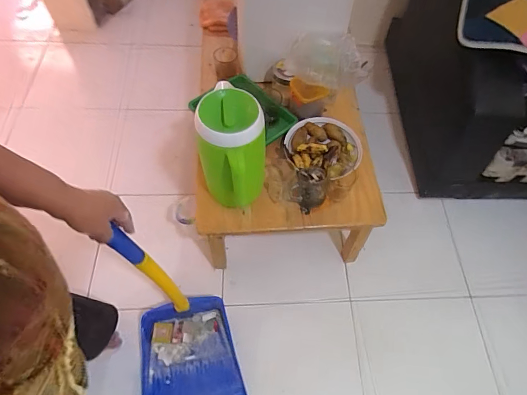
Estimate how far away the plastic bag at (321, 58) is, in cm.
101.3
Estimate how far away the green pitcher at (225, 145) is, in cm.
85.2
